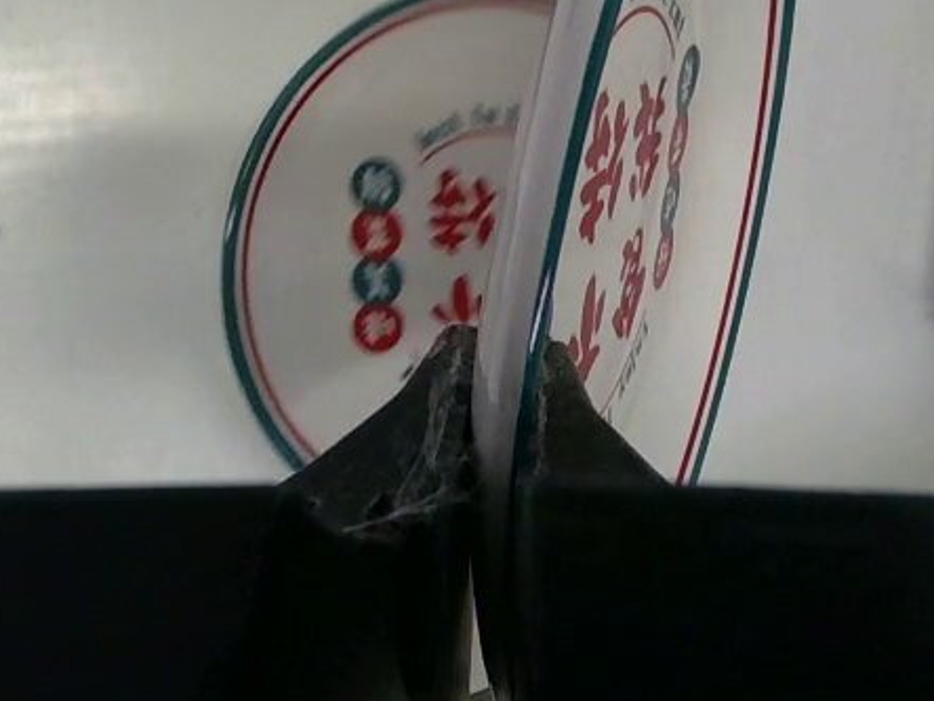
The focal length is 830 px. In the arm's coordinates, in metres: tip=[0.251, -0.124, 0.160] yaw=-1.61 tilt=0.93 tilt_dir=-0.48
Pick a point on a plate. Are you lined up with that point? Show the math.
Plate: at (369, 188)
Where the gripper would land if lowered vertically: (310, 280)
Offset right in the picture ~ 0.021 m
Offset up in the picture ~ 0.031 m
Picture right, in the arm's axes = (cos(yaw), sin(yaw)) = (cos(-1.61), sin(-1.61)) = (-0.039, -0.999)
Picture up, in the arm's axes = (-sin(yaw), cos(yaw)) = (0.999, -0.039)
Move = offset right * picture right + offset up * picture up = 0.021 * (-0.039, -0.999) + 0.031 * (0.999, -0.039) = (0.030, -0.022) m
New position = tip + move = (0.251, -0.124) + (0.030, -0.022) = (0.281, -0.146) m
Length of the move = sqrt(0.030**2 + (-0.022)**2) = 0.037 m
Lined up (within 0.02 m)? 0.037 >= 0.02, so no
